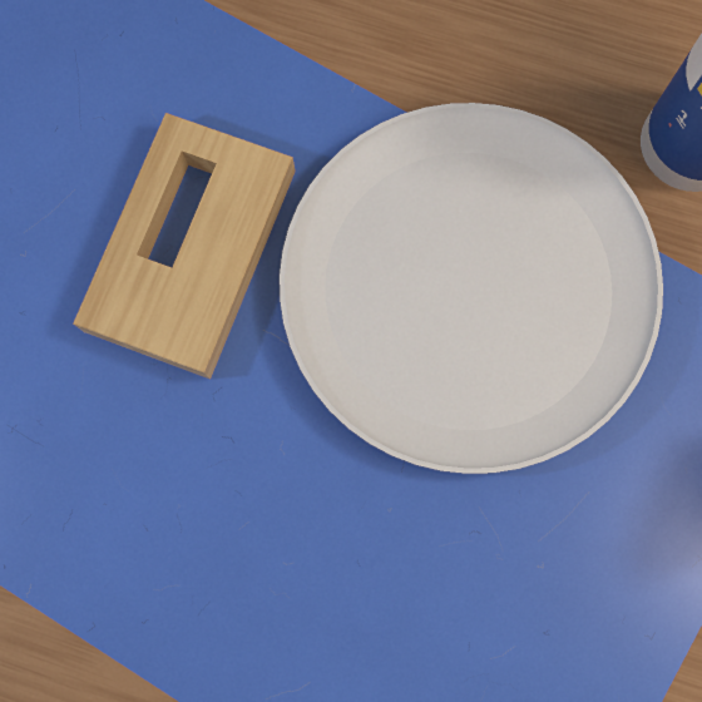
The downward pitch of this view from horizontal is 79 deg.
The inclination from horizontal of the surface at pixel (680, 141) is 90 deg.
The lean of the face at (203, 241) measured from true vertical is 90 deg.
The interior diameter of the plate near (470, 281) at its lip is 17.4 cm.
